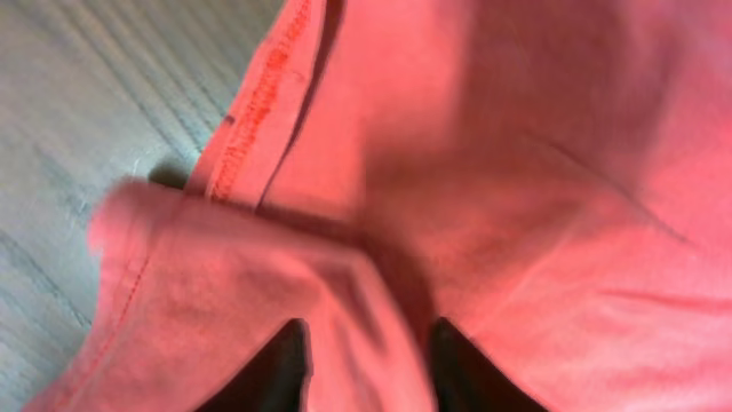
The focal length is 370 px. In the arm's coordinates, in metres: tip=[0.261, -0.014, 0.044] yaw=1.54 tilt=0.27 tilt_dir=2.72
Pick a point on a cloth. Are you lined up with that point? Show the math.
Cloth: at (484, 139)
Going straight down, the gripper lands at: (352, 262)
Offset right in the picture ≈ 0.051 m
Offset up in the picture ≈ 0.049 m
Picture right, in the arm's axes = (cos(yaw), sin(yaw)) = (cos(1.54), sin(1.54)) = (0.031, 1.000)
Picture up, in the arm's axes = (-sin(yaw), cos(yaw)) = (-1.000, 0.031)
Move = offset right * picture right + offset up * picture up = 0.051 * (0.031, 1.000) + 0.049 * (-1.000, 0.031) = (-0.047, 0.053) m
Goal = tip + move = (0.261, -0.014) + (-0.047, 0.053) = (0.214, 0.039) m
Distance to move = sqrt((-0.047)^2 + 0.053^2) = 0.071 m
Lined up (within 0.02 m)? 0.071 >= 0.02, so no
